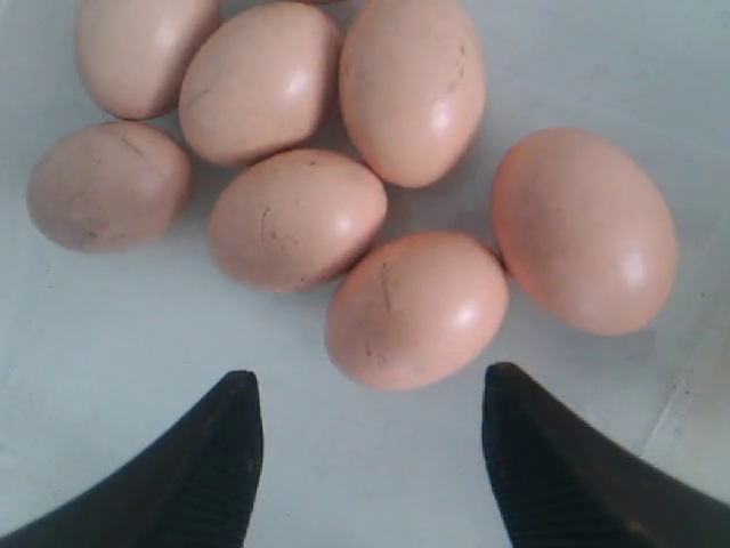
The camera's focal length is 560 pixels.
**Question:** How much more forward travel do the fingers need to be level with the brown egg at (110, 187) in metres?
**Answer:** ~0.071 m.

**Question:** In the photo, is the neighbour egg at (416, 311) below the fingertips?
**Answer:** No.

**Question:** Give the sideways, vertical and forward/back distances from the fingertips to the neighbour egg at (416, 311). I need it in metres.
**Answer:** 0.013 m to the right, then 0.007 m up, then 0.033 m forward.

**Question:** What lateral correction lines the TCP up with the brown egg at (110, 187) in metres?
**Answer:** 0.079 m to the left.

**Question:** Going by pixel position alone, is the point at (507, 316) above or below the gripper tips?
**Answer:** Above.

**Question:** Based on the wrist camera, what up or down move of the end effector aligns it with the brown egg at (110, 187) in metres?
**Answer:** 0.031 m up.

